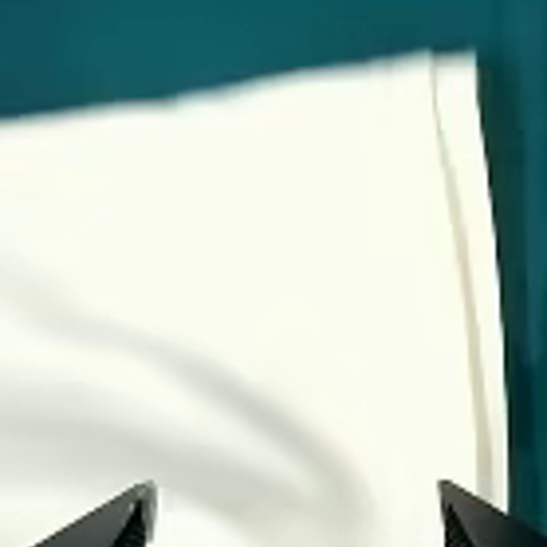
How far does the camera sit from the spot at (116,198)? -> About 304 millimeters
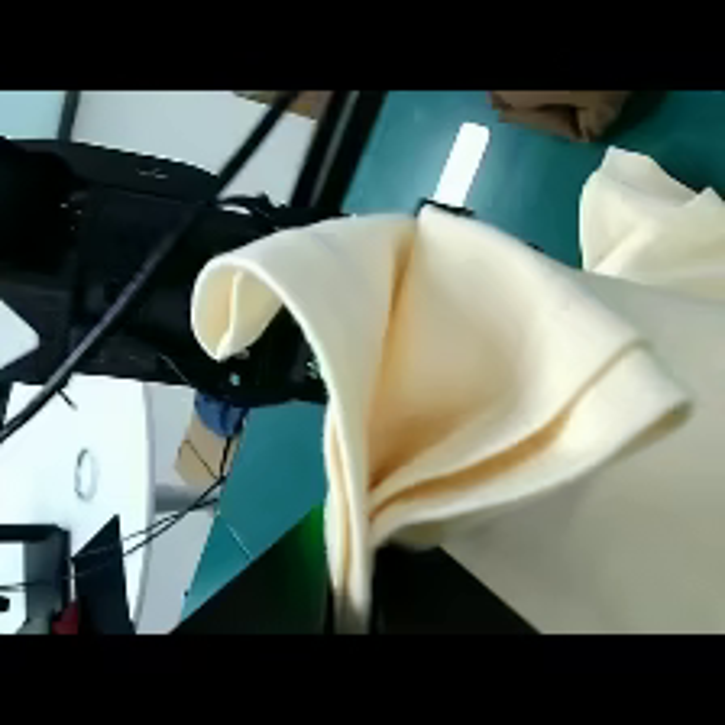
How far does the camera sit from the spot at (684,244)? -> About 335 millimeters
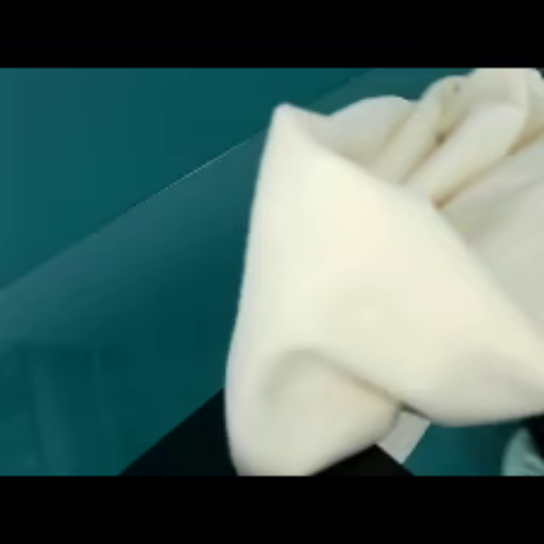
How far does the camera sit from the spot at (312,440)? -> About 105 millimeters
